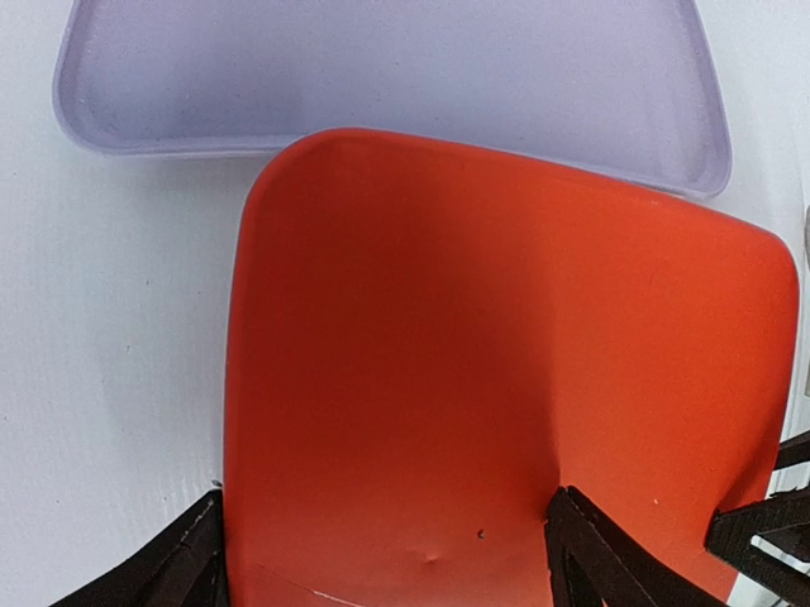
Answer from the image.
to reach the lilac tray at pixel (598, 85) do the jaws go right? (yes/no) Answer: Yes
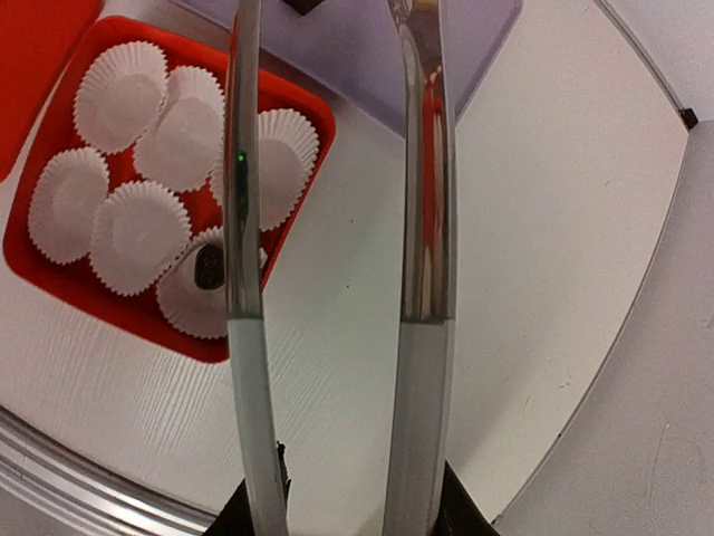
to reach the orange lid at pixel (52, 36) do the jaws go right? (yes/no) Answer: No
